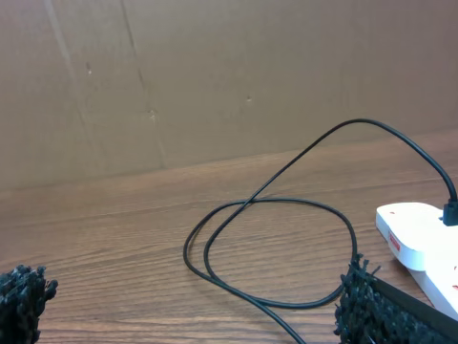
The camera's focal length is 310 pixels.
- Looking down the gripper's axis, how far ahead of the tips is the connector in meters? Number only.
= 0.157
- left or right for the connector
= right
